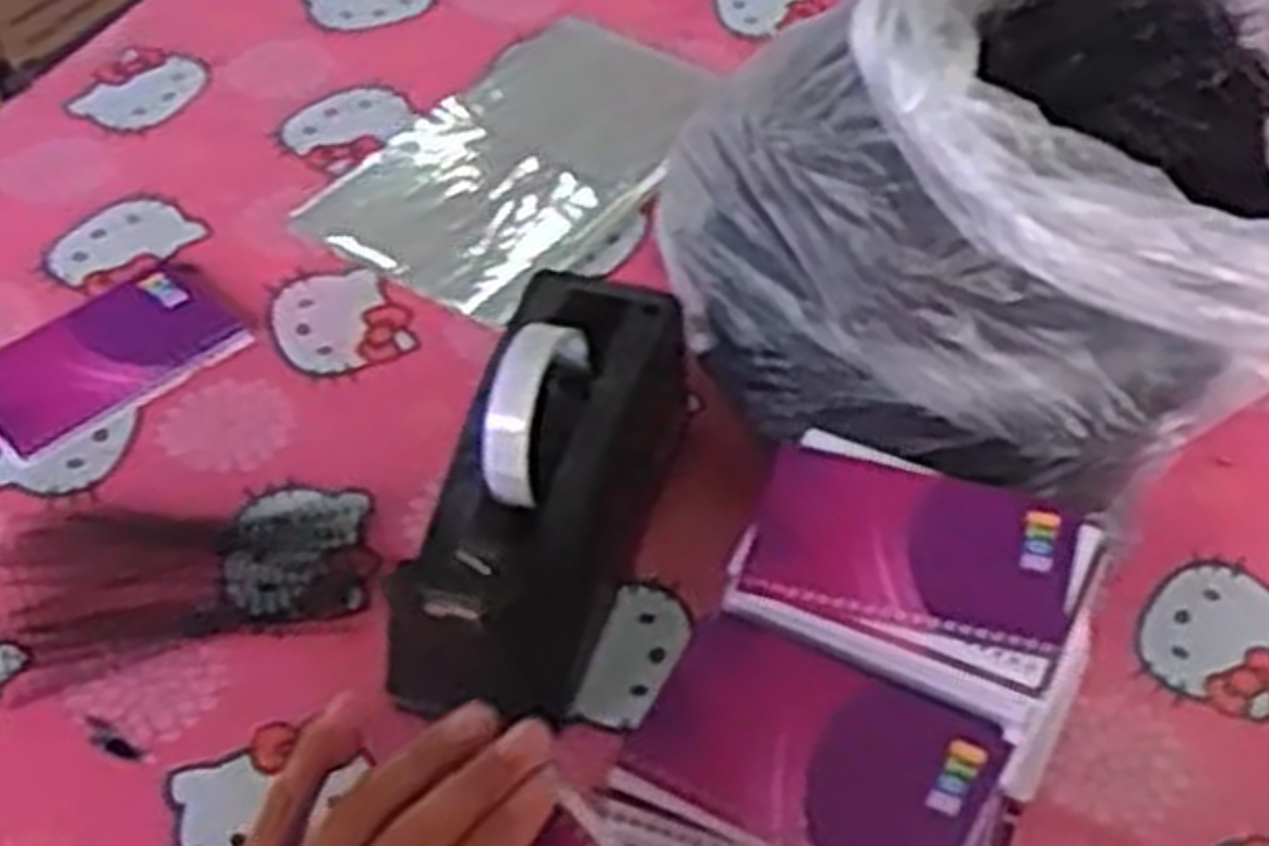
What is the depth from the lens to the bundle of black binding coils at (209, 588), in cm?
79.0
